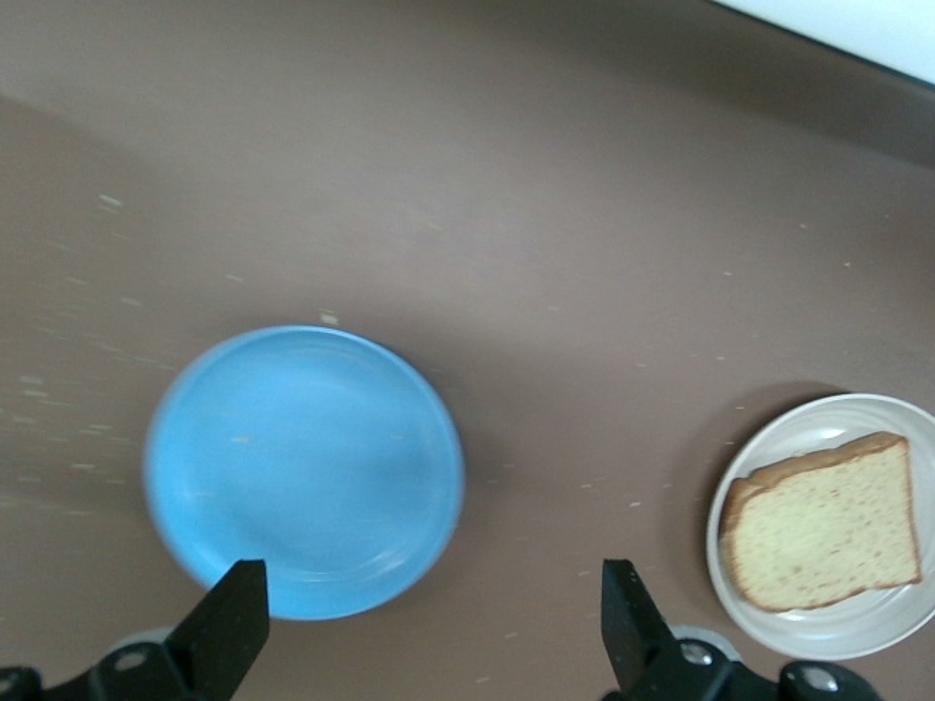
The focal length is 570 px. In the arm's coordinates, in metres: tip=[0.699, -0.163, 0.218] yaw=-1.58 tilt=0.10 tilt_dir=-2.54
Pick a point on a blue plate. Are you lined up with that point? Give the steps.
Blue plate: pixel (303, 451)
Spot straight below the gripper: (438, 401)
Offset right in the image ≈ -0.093 m
Offset up in the image ≈ -0.037 m
Image right, in the arm's axes = (cos(yaw), sin(yaw)) = (cos(-1.58), sin(-1.58)) = (-0.009, -1.000)
Image up, in the arm's axes = (-sin(yaw), cos(yaw)) = (1.000, -0.009)
Move = offset right · image right + offset up · image up = -0.093 · (-0.009, -1.000) + (-0.037) · (1.000, -0.009) = (-0.036, 0.093) m
New position = tip + move = (0.699, -0.163) + (-0.036, 0.093) = (0.663, -0.070) m
Length of the move = √((-0.036)² + 0.093²) = 0.100 m
Lined up (within 0.02 m)? 0.100 ≥ 0.02, so no
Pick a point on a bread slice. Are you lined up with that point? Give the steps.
Bread slice: pixel (820, 525)
Spot straight below the gripper: (438, 401)
Offset right in the image ≈ 0.268 m
Offset up in the image ≈ -0.101 m
Image right, in the arm's axes = (cos(yaw), sin(yaw)) = (cos(-1.58), sin(-1.58)) = (-0.009, -1.000)
Image up, in the arm's axes = (-sin(yaw), cos(yaw)) = (1.000, -0.009)
Move = offset right · image right + offset up · image up = 0.268 · (-0.009, -1.000) + (-0.101) · (1.000, -0.009) = (-0.103, -0.267) m
New position = tip + move = (0.699, -0.163) + (-0.103, -0.267) = (0.596, -0.430) m
Length of the move = √((-0.103)² + (-0.267)²) = 0.286 m
Lined up (within 0.02 m)? 0.286 ≥ 0.02, so no
